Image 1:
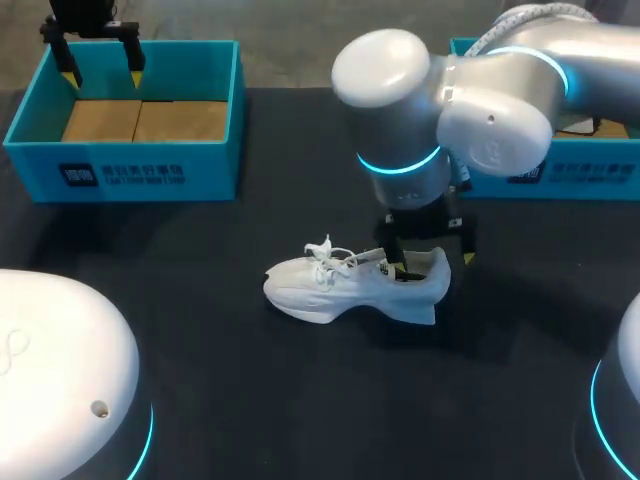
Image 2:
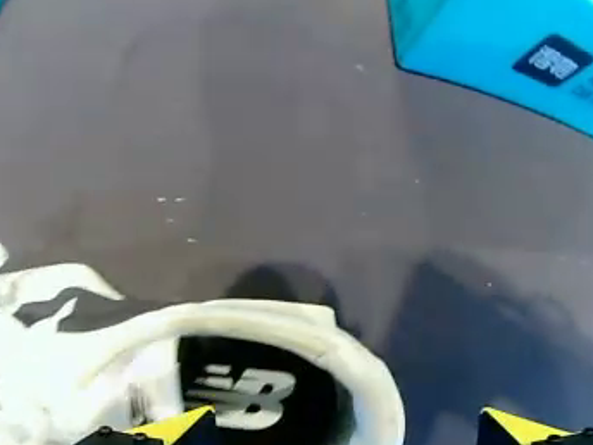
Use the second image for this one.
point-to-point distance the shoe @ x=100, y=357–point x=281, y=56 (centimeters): 23
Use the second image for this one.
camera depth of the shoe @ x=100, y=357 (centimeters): 11
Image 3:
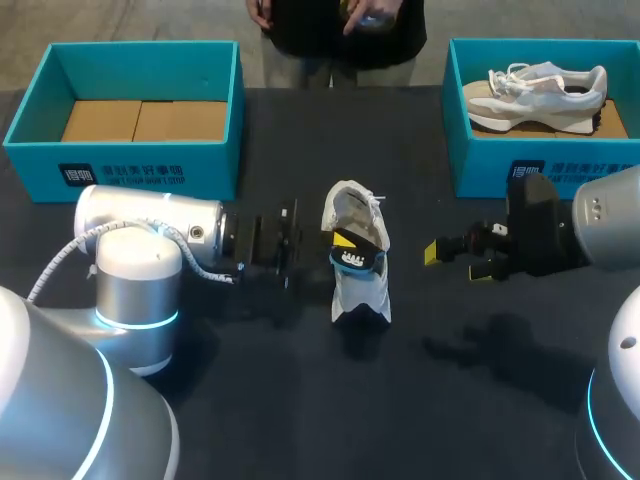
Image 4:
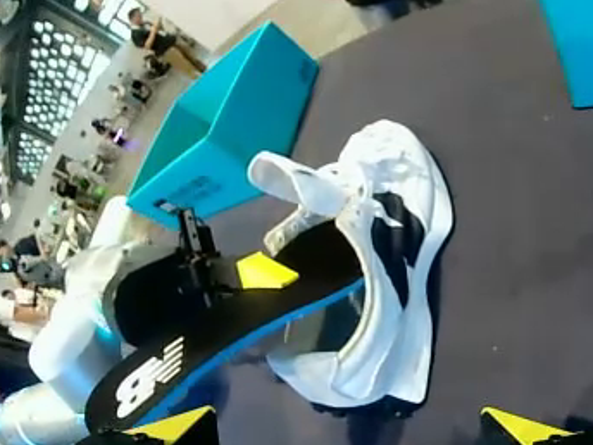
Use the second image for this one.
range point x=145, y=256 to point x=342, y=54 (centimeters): 20
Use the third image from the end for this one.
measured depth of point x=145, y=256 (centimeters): 21
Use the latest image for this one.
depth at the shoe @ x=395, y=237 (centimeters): 27
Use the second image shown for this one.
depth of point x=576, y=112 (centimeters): 27
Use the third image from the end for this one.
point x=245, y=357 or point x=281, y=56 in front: point x=245, y=357
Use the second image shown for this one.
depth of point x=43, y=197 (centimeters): 20
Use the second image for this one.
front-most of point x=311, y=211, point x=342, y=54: point x=311, y=211
